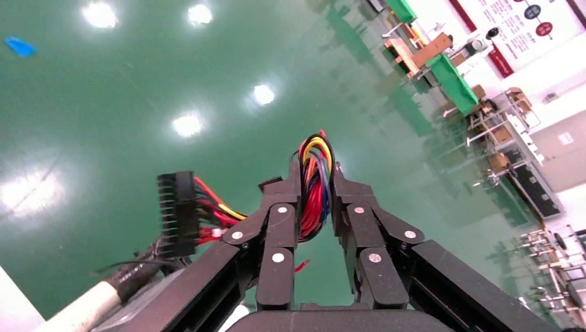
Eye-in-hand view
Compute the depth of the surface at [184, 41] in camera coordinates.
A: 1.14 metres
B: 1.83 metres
B
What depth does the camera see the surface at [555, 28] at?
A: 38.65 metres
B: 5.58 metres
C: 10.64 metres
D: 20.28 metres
B
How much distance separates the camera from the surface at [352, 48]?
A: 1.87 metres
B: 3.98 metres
B
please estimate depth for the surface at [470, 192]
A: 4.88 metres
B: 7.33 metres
A
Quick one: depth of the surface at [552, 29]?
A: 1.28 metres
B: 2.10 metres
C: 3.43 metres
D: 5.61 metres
D
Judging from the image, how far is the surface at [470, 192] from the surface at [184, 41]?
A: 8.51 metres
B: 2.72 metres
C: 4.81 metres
C
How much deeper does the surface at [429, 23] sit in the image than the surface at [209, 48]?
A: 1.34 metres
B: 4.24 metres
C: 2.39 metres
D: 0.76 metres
B
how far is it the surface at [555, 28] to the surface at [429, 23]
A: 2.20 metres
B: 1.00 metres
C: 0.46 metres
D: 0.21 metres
A
